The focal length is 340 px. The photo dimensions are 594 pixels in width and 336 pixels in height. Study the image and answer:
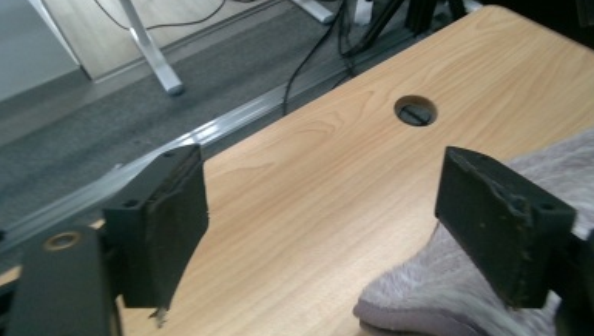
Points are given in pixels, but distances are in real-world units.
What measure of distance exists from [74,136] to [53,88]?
0.802 ft

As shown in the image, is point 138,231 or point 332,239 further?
point 332,239

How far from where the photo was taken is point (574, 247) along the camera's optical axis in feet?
0.213

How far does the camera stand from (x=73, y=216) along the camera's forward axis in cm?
103.2

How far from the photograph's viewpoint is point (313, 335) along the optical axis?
25.8 cm

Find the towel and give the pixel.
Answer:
(421, 293)

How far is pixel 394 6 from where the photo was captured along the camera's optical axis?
130.9 centimetres

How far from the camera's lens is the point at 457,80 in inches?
16.01

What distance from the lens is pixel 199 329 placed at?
0.870 ft

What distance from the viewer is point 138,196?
0.245ft

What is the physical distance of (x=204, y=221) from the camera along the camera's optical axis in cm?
10.4

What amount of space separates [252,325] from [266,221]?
91 mm

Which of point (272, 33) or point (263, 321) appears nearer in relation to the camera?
point (263, 321)

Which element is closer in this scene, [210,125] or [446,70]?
[446,70]

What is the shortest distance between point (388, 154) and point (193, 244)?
0.286 metres

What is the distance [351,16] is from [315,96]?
0.553 meters

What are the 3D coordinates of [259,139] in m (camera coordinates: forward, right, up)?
(0.371, -0.041, 0.031)

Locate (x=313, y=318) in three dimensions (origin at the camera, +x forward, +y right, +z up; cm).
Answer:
(26.5, 1.4, -12.0)
